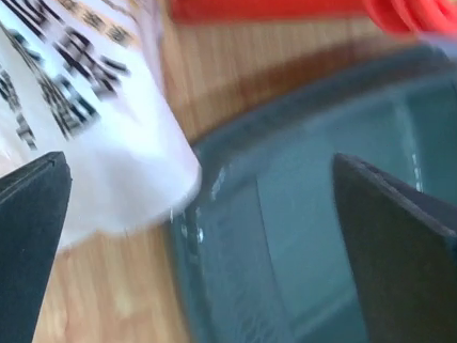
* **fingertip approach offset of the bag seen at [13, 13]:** 0.039 meters
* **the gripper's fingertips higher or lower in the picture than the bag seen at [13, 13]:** Lower
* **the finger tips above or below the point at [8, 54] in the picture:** Below
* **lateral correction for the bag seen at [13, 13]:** Left
